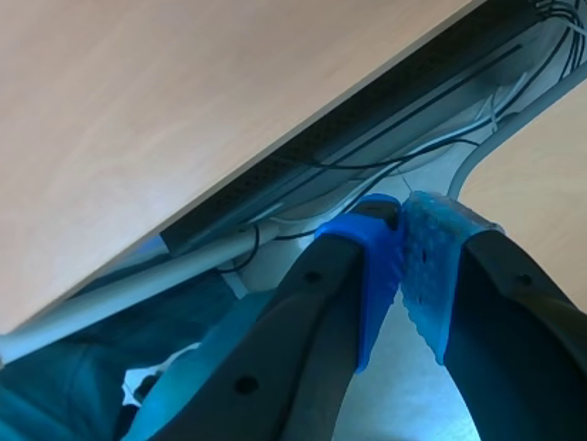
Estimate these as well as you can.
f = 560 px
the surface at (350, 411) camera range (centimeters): 119.6
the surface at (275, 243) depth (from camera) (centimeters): 119.9
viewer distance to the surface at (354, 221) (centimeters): 10.9
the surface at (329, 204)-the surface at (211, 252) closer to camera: surface at (211, 252)
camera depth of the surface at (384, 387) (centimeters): 115.6
